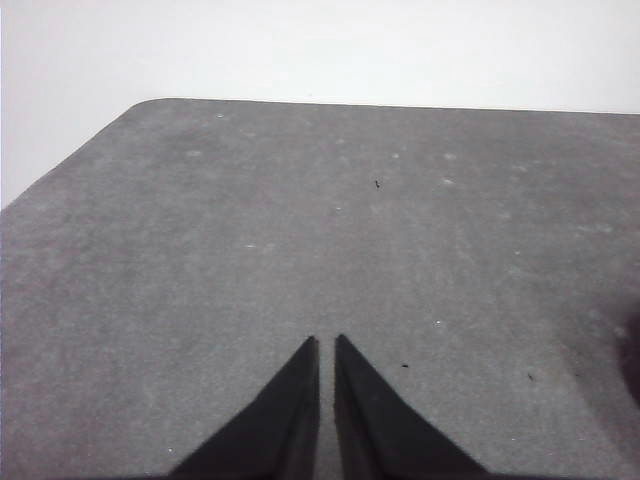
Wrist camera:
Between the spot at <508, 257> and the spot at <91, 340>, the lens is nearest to the spot at <91, 340>.
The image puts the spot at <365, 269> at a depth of 35.0 centimetres.
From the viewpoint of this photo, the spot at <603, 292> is 33.5 centimetres away.
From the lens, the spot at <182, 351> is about 27.5 centimetres away.
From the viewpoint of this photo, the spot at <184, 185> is 46.2 centimetres away.
